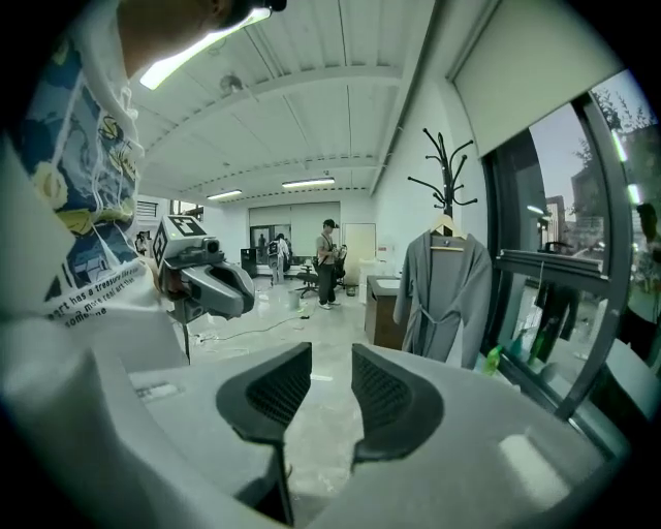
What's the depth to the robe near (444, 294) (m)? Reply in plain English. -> The estimated depth of the robe near (444, 294) from the camera is 0.595 m.
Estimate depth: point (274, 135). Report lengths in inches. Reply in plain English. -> From where the picture was taken, point (274, 135) is about 77.5 in away.
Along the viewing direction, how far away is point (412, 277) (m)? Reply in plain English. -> Relative to the camera, point (412, 277) sits at a depth of 0.788 m.
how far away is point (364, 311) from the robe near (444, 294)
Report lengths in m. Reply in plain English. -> The distance separating the robe near (444, 294) and point (364, 311) is roughly 2.077 m.
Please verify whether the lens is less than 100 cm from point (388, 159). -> no
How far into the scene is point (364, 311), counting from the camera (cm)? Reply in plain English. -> Point (364, 311) is at a depth of 256.2 cm.
